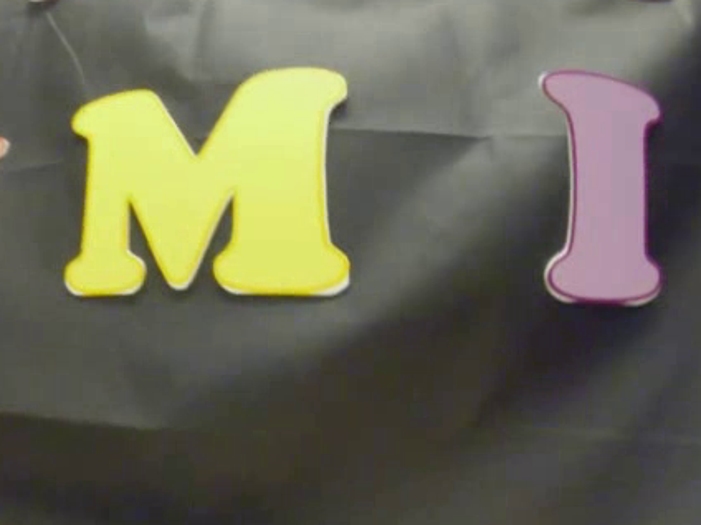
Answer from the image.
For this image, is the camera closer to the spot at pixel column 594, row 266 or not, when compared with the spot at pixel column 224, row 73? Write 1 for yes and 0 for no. 1
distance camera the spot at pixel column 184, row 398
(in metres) ~0.550 metres
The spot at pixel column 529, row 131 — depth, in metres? ~0.572 metres
